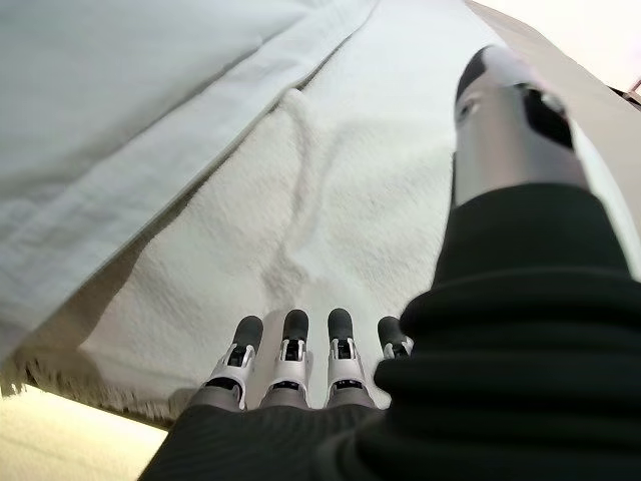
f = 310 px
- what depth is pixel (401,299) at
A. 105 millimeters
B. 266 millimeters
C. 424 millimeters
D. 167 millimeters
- B.
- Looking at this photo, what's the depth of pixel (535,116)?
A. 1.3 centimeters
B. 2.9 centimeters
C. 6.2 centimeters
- C.
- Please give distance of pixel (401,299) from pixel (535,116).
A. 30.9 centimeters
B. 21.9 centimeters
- B.
